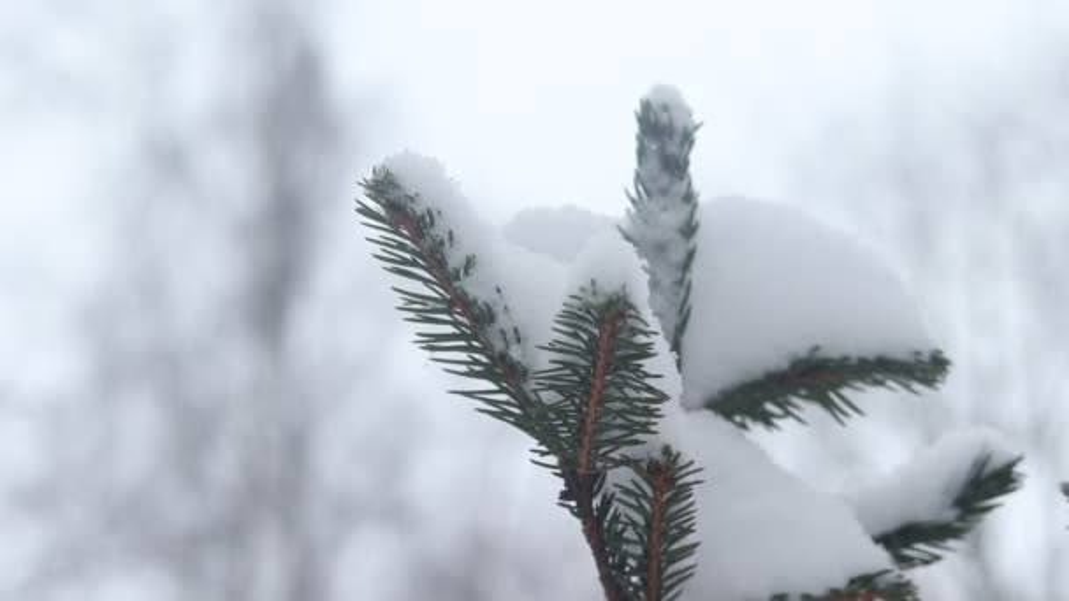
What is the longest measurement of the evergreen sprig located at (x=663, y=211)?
7.8 cm.
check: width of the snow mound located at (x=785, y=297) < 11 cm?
Yes.
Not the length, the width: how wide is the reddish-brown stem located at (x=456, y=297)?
0.3 cm.
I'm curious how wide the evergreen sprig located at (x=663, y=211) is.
2.0 cm.
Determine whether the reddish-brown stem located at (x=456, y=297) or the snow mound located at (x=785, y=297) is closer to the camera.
The reddish-brown stem.
